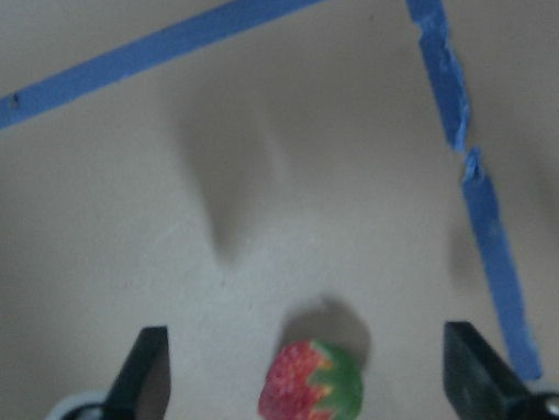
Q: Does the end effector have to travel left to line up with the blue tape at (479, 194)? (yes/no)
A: no
